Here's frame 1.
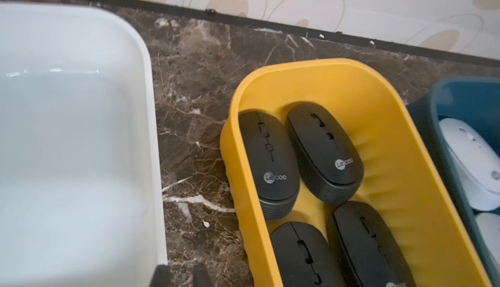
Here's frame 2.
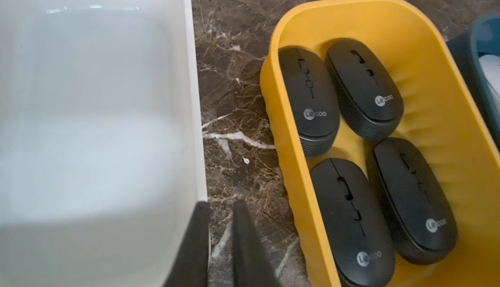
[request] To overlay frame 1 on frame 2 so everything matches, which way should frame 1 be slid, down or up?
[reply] up
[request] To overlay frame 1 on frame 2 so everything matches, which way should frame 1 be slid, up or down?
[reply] up
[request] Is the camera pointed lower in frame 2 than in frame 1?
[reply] yes
